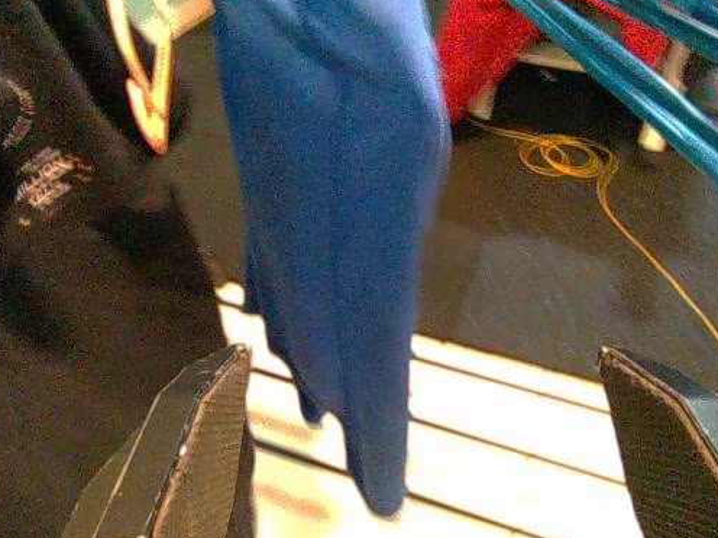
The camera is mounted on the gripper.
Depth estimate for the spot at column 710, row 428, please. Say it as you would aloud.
Eight centimetres

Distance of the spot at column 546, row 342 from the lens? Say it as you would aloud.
One hundred one centimetres

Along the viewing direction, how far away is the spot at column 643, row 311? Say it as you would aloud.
One hundred three centimetres

